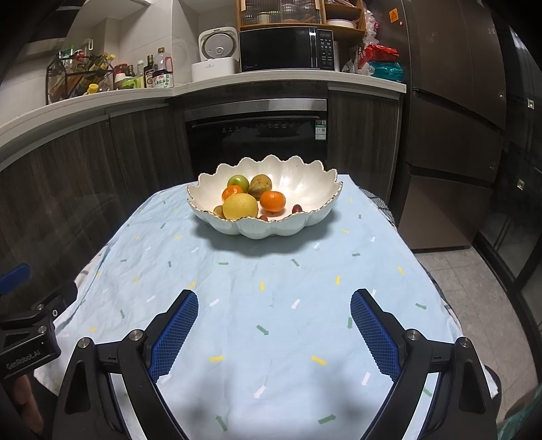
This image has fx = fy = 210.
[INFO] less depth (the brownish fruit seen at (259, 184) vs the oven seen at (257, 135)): The brownish fruit.
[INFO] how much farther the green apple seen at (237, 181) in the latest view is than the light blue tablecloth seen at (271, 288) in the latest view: 17.1 cm.
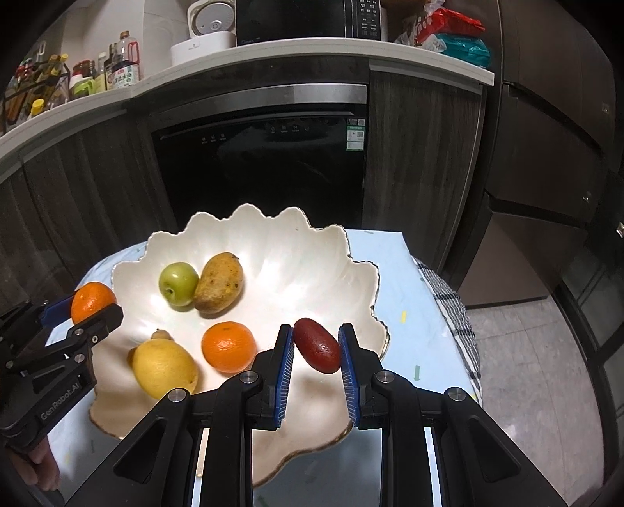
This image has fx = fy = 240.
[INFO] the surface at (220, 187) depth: 62.4 cm.
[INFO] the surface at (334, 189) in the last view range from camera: 63.2 cm.
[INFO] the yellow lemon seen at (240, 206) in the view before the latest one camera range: 33.1 cm.
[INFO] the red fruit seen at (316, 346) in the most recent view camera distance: 10.4 cm.
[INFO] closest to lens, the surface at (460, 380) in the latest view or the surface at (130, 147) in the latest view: The surface at (460, 380) in the latest view.
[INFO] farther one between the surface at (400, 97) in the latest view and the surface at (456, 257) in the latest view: The surface at (456, 257) in the latest view.
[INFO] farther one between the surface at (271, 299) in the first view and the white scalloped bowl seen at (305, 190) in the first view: The white scalloped bowl seen at (305, 190) in the first view.
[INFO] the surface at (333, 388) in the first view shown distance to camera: 14.3 cm.
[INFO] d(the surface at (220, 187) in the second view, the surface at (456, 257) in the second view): 79.1 cm.
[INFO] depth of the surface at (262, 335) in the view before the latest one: 20.0 cm.
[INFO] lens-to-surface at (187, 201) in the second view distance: 64.9 cm.
